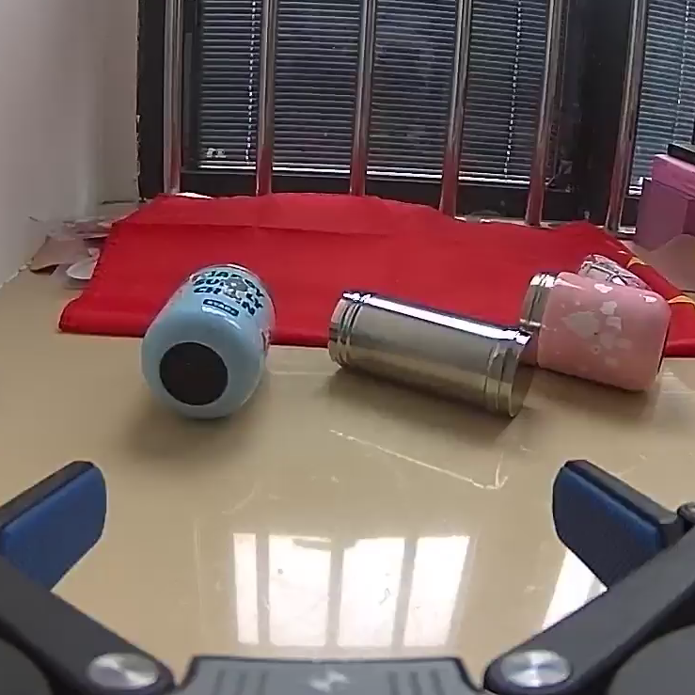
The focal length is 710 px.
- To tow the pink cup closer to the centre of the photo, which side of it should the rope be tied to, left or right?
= left
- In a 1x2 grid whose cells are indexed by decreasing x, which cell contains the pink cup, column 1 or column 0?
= column 0
